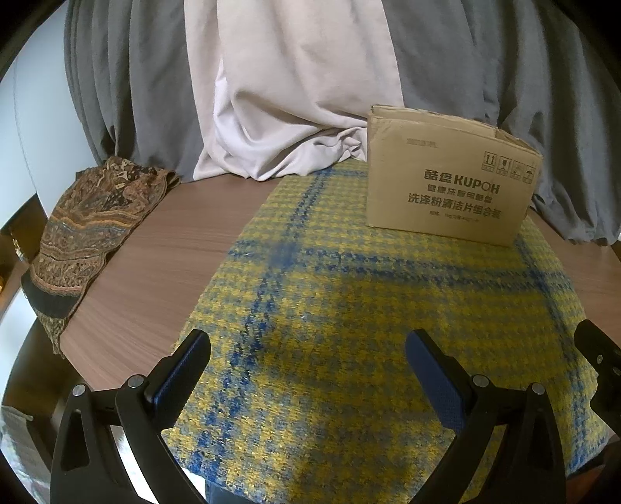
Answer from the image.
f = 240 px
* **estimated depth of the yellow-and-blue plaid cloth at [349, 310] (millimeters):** 227
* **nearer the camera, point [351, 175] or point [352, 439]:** point [352, 439]
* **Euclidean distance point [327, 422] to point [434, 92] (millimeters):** 573
